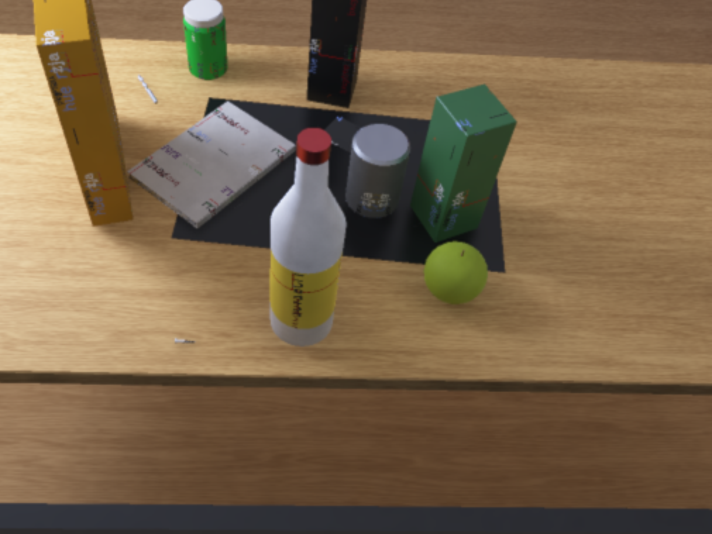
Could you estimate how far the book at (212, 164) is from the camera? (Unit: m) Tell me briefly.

0.987 metres or so.

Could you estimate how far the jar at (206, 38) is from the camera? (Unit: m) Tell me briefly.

1.036 metres or so.

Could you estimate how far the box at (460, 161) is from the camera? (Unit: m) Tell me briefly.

0.834 metres or so.

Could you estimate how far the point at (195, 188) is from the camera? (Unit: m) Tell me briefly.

0.959 metres or so.

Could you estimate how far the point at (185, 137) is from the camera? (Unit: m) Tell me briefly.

1.012 metres or so.

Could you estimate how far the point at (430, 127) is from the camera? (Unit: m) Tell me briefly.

0.870 metres or so.

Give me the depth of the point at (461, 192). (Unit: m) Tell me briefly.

The depth is 0.888 metres.

